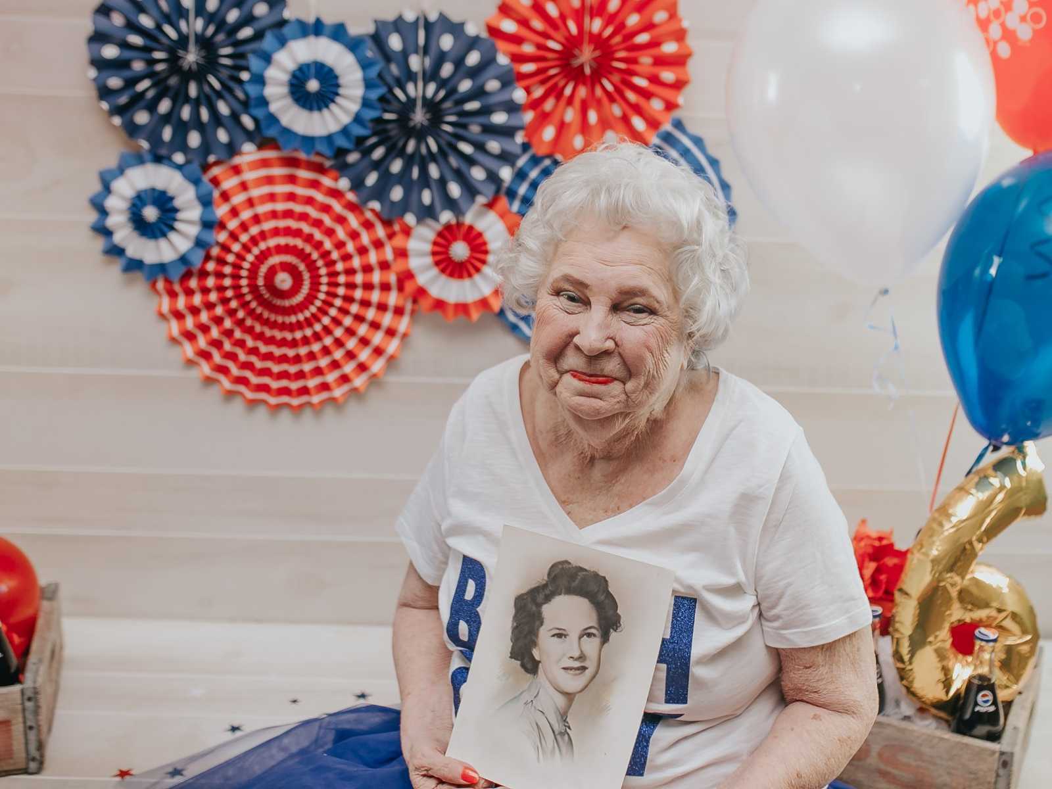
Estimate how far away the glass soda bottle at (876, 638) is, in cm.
177.2
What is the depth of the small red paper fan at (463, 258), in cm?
219.5
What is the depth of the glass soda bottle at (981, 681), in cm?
166.6
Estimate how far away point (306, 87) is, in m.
2.070
